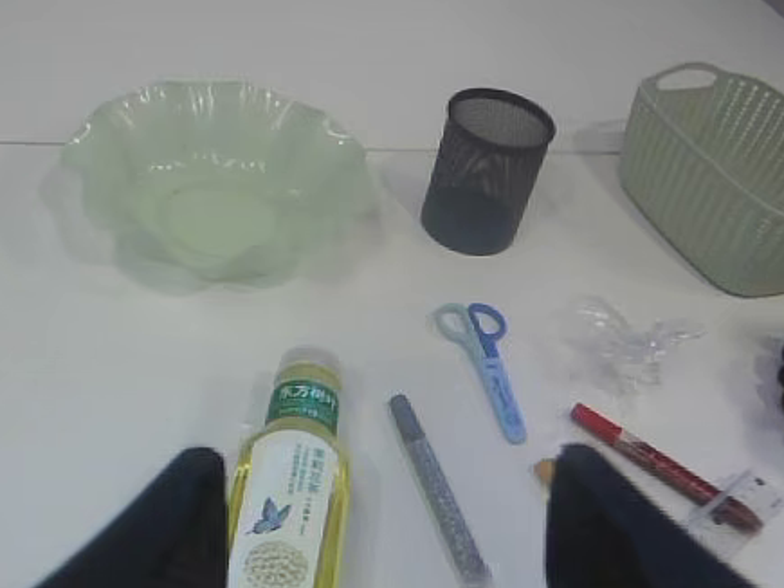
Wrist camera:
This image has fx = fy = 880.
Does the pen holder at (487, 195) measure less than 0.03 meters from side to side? No
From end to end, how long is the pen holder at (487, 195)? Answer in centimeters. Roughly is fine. 13 centimeters
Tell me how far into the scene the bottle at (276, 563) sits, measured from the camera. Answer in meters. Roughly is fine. 0.40 meters
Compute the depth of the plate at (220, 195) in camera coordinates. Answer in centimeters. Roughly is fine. 69 centimeters
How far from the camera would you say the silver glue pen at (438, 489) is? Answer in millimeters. 514 millimeters
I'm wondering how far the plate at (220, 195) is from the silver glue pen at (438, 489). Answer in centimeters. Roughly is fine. 30 centimeters
